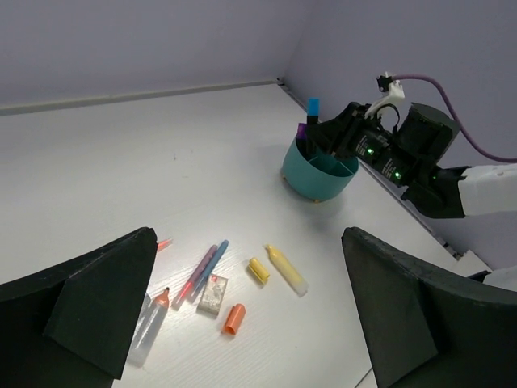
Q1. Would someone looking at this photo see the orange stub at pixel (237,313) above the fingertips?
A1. no

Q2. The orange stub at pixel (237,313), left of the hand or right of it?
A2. left

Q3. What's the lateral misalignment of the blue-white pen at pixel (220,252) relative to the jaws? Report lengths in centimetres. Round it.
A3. 6 to the left

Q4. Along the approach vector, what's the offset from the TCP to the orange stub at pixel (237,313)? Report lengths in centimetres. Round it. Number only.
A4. 8

